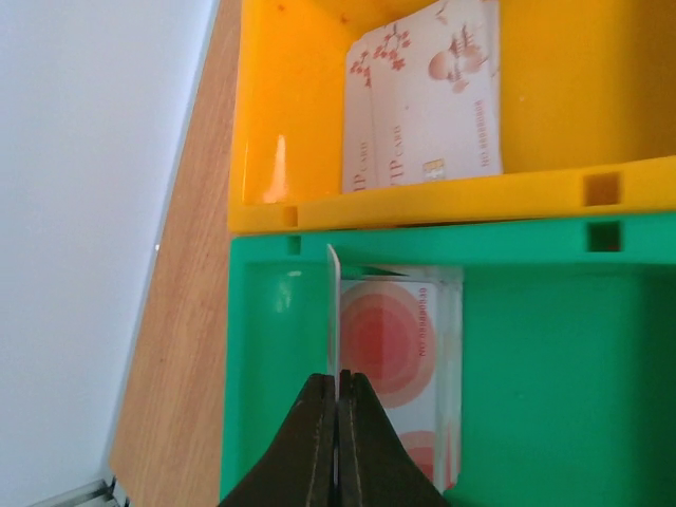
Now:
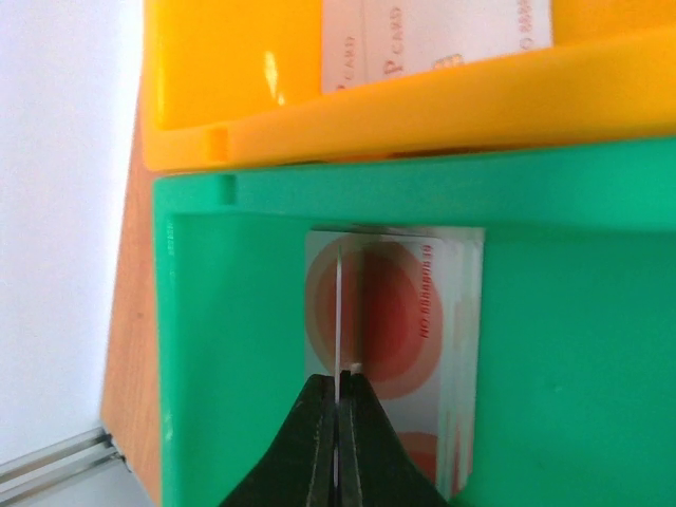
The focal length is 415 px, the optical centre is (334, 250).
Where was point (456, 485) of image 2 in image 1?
[449, 480]
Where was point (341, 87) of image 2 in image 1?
[358, 175]
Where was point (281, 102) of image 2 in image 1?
[316, 187]
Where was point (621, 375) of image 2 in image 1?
[563, 382]
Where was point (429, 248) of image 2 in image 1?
[424, 290]
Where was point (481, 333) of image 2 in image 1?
[463, 357]
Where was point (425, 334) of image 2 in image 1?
[422, 353]
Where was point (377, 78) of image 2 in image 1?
[385, 172]
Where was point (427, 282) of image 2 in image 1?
[423, 315]
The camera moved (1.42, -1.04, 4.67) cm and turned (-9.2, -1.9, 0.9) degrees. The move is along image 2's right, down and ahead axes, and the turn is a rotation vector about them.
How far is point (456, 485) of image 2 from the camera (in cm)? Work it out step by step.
Match in image 1: (449, 480)
Lens distortion: small
Corrected for the turn = (449, 480) rotated by (9.2, 1.9, -0.9) degrees = (458, 399)
Disparity in y = 399 − 485 = -86 px
Pixels from centre = 399 − 250 = 149 px
Depth = (focal length × move down − pixels from centre × move ahead) ÷ disparity = (415 × (-1.04) − 149 × 4.67) ÷ (-86) = (-431.6 − 695.83) ÷ (-86) = -1127.43 ÷ (-86) = 13.1 cm
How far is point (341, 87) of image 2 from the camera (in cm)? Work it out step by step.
Match in image 1: (358, 175)
Lens distortion: small
Corrected for the turn = (358, 175) rotated by (9.2, 1.9, -0.9) degrees = (371, 103)
Disparity in x = 371 − 341 = 30 px
Pixels from centre = 371 − 334 = 37 px
Depth = (focal length × move right − pixels from centre × move ahead) ÷ disparity = (415 × 1.42 − 37 × 4.67) ÷ 30 = (589.3 − 172.79) ÷ 30 = 416.51 ÷ 30 = 13.9 cm
